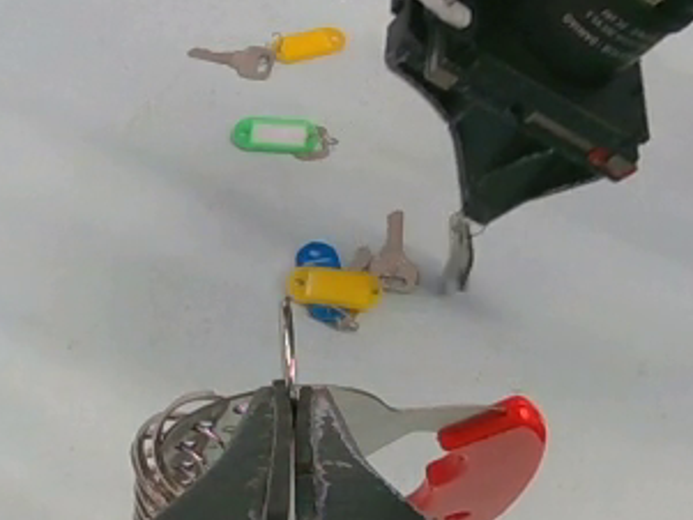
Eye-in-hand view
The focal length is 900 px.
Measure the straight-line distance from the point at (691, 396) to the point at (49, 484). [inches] about 12.1 inches
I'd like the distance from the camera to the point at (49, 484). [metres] about 0.387 metres
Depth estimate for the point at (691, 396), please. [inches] about 17.5 inches
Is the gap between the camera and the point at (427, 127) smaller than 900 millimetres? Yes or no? yes
